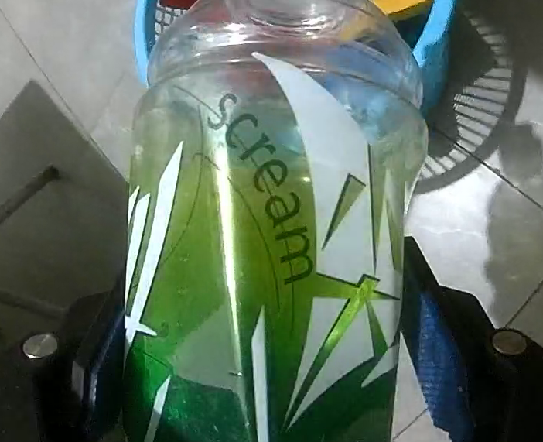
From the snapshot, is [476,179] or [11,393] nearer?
[11,393]

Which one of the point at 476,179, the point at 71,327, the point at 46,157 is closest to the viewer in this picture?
the point at 71,327

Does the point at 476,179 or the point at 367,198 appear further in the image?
the point at 476,179

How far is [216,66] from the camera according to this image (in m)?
0.09

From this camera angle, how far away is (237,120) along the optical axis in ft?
0.27

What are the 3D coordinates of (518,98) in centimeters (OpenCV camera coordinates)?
(24.0, -10.9, 40.4)

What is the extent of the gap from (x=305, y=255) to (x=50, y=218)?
767 mm

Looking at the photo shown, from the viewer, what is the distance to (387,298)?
8.9cm

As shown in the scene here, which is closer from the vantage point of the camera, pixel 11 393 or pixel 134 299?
pixel 11 393

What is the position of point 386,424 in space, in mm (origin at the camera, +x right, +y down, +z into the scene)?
(23, 42, 88)

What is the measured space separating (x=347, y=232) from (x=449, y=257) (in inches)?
15.56

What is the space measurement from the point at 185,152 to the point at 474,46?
0.43 meters

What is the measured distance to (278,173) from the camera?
8.2 cm

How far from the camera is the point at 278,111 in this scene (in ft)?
0.27

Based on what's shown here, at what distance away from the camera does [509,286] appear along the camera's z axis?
41.6cm

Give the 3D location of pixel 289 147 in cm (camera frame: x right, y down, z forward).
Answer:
(0.3, -1.3, 8.3)

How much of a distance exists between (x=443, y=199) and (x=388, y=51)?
376 millimetres

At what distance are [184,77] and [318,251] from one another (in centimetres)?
4.2

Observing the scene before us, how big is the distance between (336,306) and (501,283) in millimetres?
400

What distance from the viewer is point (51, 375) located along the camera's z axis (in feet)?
0.24

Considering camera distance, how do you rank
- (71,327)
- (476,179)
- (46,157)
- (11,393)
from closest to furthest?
1. (11,393)
2. (71,327)
3. (476,179)
4. (46,157)

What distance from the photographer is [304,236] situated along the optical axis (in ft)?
0.27

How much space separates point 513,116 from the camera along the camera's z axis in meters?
0.41
